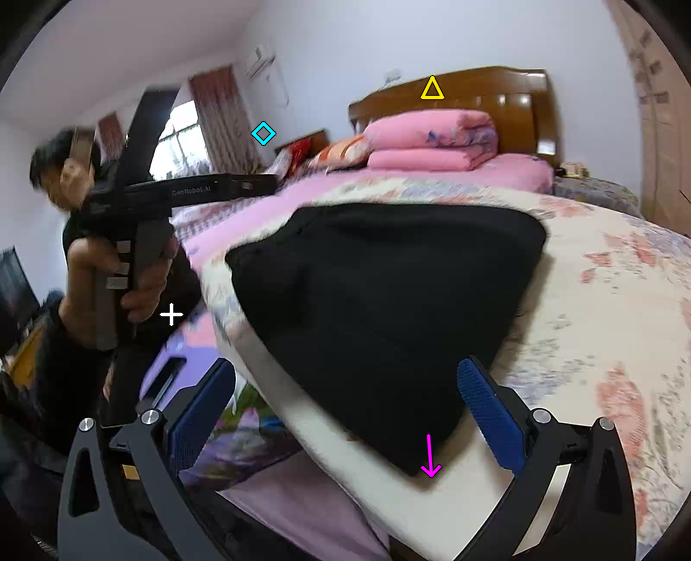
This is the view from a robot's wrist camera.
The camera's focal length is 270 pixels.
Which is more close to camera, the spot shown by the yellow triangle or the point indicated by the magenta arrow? The point indicated by the magenta arrow.
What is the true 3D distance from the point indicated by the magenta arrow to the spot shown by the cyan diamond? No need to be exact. 4.1 m.
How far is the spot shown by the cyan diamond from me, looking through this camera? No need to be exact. 3.3 m.
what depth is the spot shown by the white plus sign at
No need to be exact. 0.6 m.
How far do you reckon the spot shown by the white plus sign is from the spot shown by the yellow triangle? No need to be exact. 2.0 m.
